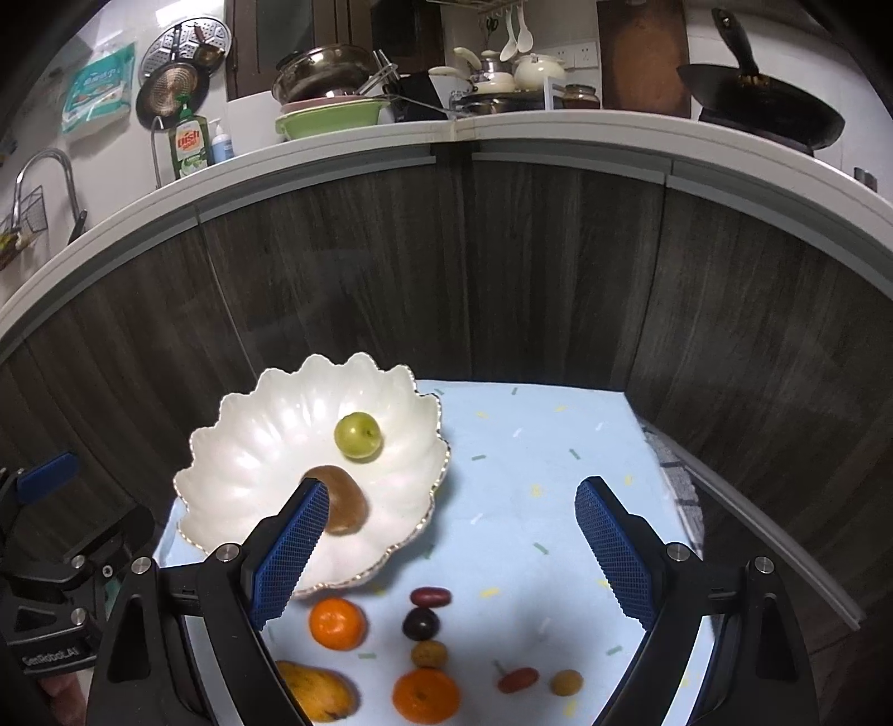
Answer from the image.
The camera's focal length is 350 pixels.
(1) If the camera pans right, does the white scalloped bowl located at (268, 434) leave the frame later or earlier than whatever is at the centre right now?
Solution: Earlier.
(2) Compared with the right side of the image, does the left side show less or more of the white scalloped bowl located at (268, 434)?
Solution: More.
